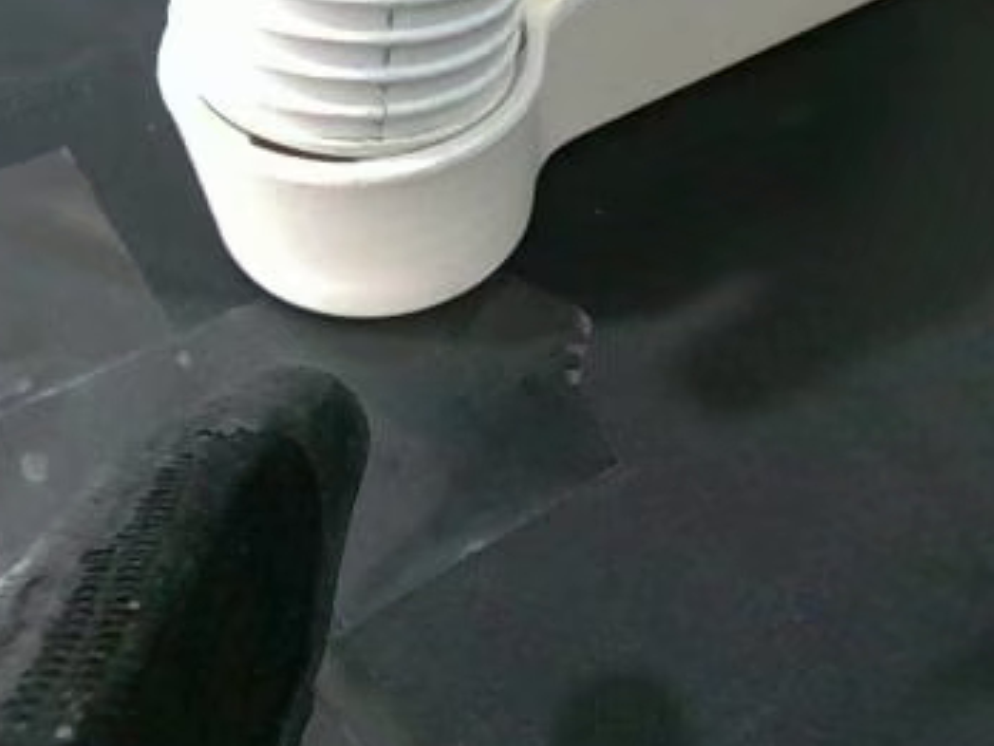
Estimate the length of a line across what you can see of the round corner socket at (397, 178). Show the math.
Physical size ≈ 4.7 cm
Endpoints: (197, 173), (532, 183)
Size in pixels = √((532 - 197)² + (183 - 173)²) = 335 px
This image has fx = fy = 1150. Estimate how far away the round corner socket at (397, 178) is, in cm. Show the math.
Depth = focal length × physical size / size in pixels = 1150 × 4.7 / 335 = 16.1 cm
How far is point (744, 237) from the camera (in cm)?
19.1
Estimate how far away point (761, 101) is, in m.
0.21
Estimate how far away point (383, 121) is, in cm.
14.3
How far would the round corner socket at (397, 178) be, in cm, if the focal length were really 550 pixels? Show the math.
Depth = focal length × physical size / size in pixels = 550 × 4.7 / 335 = 7.7 cm
